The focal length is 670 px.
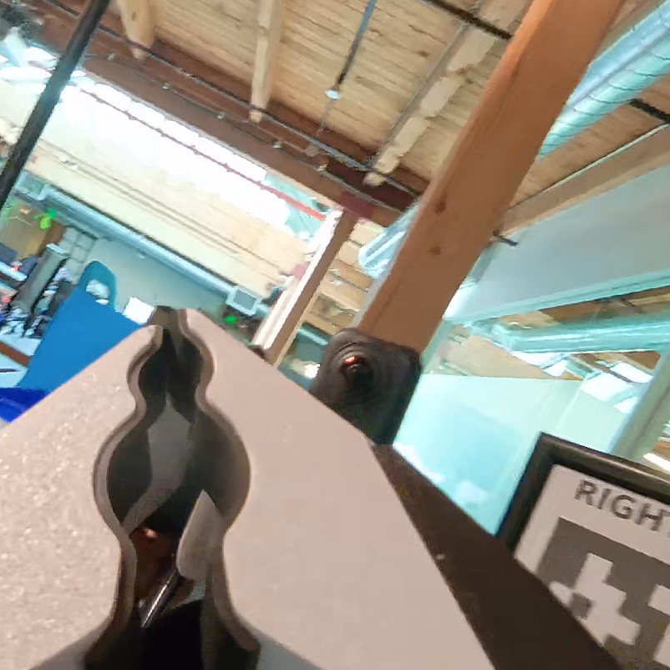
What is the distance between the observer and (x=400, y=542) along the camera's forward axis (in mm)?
82

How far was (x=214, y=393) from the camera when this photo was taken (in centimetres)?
10.4

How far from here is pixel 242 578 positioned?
73 mm

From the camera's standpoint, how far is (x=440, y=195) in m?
1.878

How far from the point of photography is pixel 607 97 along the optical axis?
9.779 ft
